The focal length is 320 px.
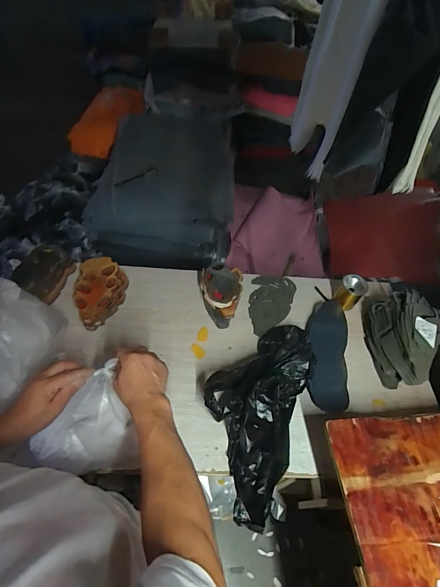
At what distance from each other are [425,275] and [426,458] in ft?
4.48

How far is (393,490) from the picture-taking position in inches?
22.87

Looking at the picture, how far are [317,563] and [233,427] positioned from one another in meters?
0.87

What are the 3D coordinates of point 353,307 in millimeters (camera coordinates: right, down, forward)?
(412, 42, 980)

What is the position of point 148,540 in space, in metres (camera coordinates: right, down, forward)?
(-0.077, 0.269, 0.345)

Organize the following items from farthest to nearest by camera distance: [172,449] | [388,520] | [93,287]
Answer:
[93,287], [388,520], [172,449]

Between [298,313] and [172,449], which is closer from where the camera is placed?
[172,449]

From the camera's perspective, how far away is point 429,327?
2.537 feet

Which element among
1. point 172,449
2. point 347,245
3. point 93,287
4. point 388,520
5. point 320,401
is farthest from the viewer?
point 347,245

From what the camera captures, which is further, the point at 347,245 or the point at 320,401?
the point at 347,245

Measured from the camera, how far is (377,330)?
87.4 centimetres

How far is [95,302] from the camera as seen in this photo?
85.4cm

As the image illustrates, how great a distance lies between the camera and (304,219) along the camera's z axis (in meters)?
1.94

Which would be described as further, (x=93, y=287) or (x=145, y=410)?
(x=93, y=287)

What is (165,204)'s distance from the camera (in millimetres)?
1476

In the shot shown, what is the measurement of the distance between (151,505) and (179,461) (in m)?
0.06

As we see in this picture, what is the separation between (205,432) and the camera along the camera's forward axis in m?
0.74

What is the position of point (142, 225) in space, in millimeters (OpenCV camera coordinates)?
(-377, -334, 1550)

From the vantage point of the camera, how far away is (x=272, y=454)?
2.267ft

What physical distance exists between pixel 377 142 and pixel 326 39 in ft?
0.64

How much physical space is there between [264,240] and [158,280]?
1058mm

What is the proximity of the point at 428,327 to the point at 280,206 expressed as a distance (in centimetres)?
142.2

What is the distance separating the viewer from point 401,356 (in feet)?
2.62
